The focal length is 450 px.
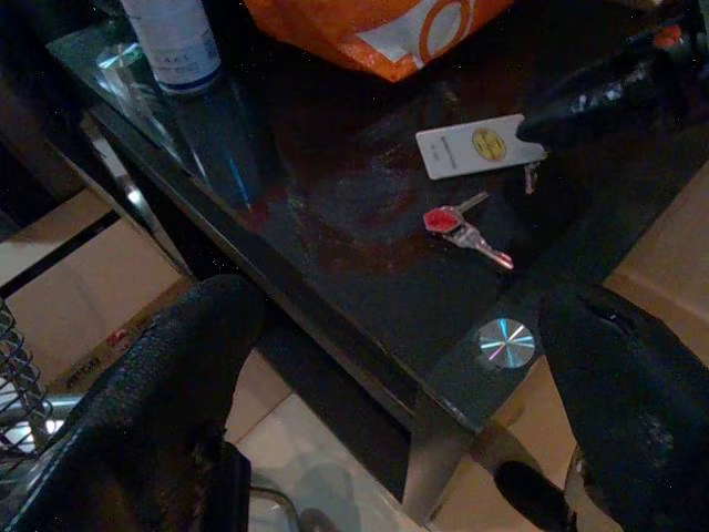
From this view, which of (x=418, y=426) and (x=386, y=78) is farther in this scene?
(x=386, y=78)

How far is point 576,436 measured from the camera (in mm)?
82

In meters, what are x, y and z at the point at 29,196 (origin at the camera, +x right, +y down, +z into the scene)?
(-0.662, -0.161, 0.873)

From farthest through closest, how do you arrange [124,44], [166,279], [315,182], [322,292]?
1. [166,279]
2. [124,44]
3. [315,182]
4. [322,292]

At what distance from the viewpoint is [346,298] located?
27.3 centimetres

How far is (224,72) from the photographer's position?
0.421 metres

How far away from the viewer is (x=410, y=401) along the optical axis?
276 millimetres

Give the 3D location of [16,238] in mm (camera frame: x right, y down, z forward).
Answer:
(-680, -76, 864)

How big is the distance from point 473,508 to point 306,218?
67.0 cm

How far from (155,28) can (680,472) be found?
0.431 metres

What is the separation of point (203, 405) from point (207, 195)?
29.6 centimetres

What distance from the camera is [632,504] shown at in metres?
0.067

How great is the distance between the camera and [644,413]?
0.067 metres

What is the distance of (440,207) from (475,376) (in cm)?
11.4

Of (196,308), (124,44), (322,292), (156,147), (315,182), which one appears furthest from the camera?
(124,44)

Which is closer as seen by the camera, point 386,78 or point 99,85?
point 386,78

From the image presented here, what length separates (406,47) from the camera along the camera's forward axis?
35.8cm

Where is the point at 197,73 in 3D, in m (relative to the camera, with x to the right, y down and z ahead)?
(-0.148, -0.185, 0.398)

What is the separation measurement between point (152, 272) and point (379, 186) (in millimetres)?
576

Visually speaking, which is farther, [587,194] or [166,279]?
[166,279]

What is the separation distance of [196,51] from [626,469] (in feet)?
1.417

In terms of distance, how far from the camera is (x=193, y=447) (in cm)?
7.1

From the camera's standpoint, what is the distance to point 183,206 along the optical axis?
0.416 m
